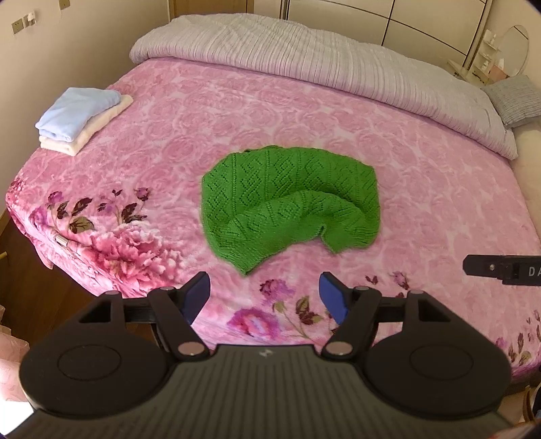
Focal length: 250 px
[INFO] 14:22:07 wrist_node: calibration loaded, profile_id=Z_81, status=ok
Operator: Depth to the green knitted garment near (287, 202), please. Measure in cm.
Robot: 49.8 cm.
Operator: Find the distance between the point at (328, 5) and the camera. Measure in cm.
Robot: 148.2 cm.
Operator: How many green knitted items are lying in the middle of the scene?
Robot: There is one green knitted item.
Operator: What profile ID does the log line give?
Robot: The log line gives the profile ID Z_81.
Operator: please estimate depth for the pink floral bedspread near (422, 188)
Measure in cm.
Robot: 65.4 cm.
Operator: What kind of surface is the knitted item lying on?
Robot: It is lying on a bed with a pink floral cover.
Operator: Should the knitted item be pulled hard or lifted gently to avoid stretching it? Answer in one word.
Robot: Gently
